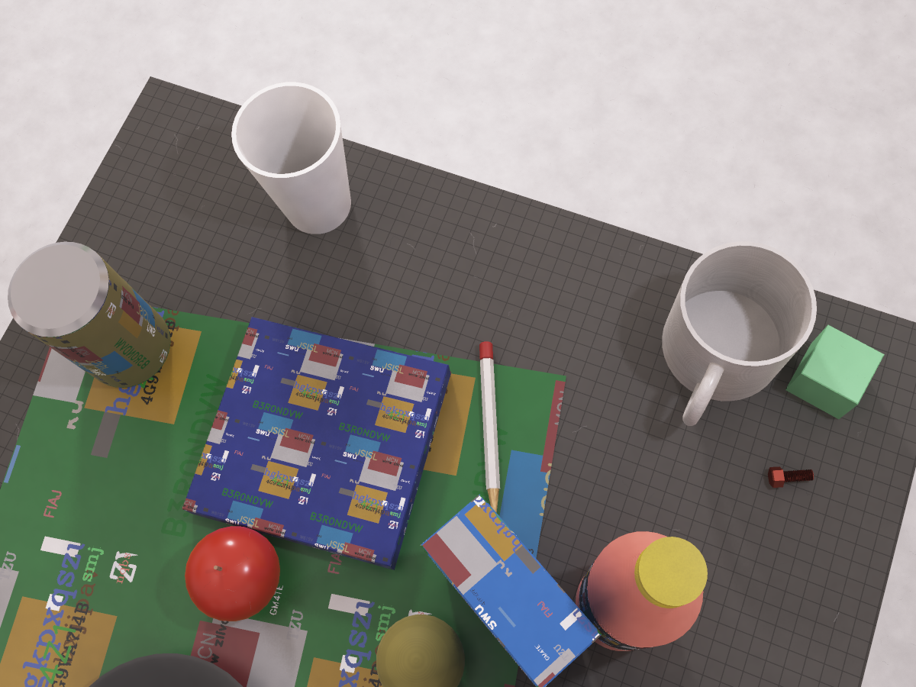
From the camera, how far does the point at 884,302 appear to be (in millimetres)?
1639

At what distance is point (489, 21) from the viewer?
73.91 inches

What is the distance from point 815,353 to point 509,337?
0.701ft

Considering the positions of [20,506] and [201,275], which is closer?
[20,506]

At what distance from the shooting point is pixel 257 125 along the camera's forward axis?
2.210 ft

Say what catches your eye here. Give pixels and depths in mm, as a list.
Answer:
- cup (294, 144): 714 mm
- block (834, 372): 638 mm

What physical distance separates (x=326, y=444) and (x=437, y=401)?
0.273 feet

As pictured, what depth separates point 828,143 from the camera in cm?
174.4

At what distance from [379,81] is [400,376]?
1296 mm

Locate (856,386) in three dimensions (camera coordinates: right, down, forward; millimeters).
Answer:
(267, 29, 634)

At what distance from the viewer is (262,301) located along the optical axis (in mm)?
725

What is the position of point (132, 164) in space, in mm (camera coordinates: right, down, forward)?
(-266, -146, 772)

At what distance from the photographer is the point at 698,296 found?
0.701 meters

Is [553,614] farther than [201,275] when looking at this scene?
No

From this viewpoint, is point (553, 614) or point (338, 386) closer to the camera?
point (553, 614)

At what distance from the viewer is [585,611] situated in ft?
1.857

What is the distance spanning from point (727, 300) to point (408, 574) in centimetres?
30.5

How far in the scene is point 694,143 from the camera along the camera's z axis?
5.780 ft
